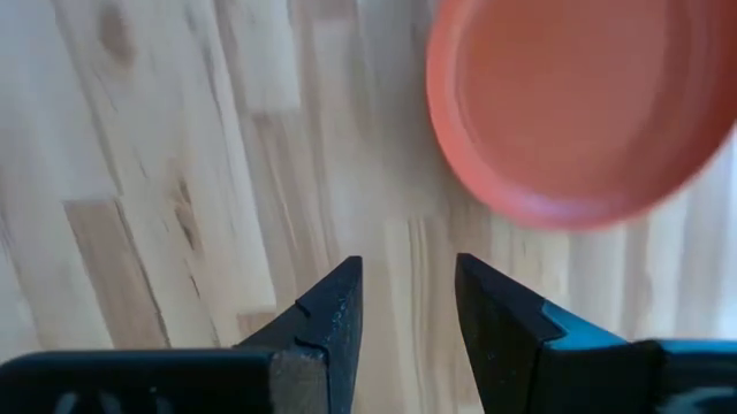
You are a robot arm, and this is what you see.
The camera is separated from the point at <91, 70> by twenty-four centimetres.
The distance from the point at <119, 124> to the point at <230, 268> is twelve centimetres.
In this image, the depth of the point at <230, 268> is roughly twenty-eight centimetres.
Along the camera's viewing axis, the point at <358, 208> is twenty-seven centimetres out.
